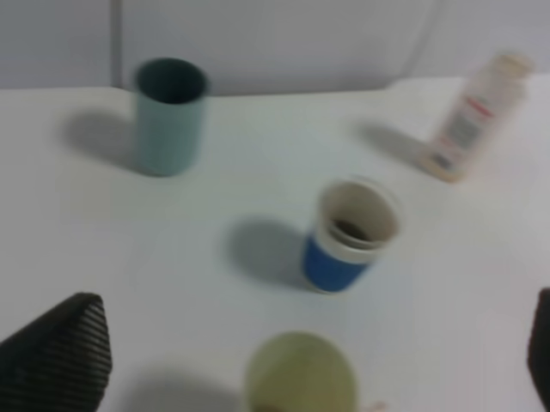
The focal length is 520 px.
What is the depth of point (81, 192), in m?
0.496
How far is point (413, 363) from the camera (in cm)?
45.5
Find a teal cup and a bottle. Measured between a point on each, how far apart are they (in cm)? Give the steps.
Teal cup: at (170, 116), depth ≈ 46.9 cm
Bottle: at (472, 120), depth ≈ 54.8 cm
Gap in the image plane ≈ 29.9 cm
Depth gap = 54.8 - 46.9 = 7.9 cm
Distance = sqrt(gap in the image plane^2 + depth gap^2) = sqrt(29.9^2 + 7.9^2) = 30.9 cm
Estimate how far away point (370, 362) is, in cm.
44.7
